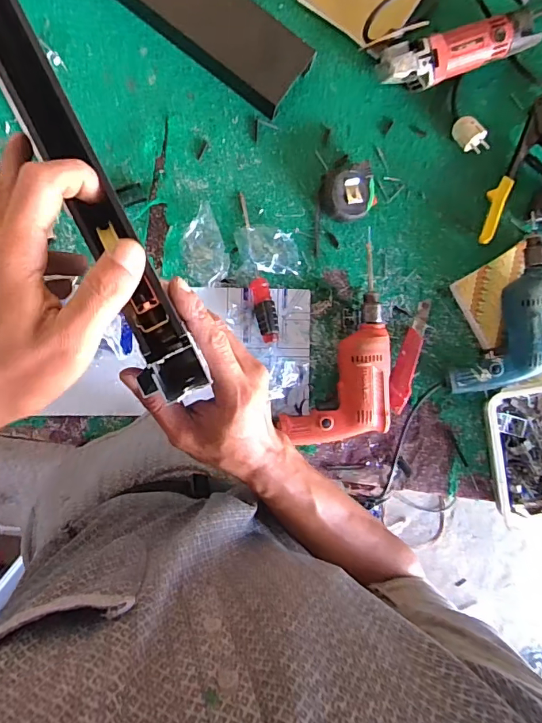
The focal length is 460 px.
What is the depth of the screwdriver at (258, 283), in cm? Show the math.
Edges: (239, 195), (277, 338)
Physical span across the line of sight ≈ 22.6 cm
Span in pixels = √((277 - 239)² + (338 - 195)²) = 148 px
Distance = focal length × physical span / span in pixels = 460 × 22.6 / 148 = 70.2 cm
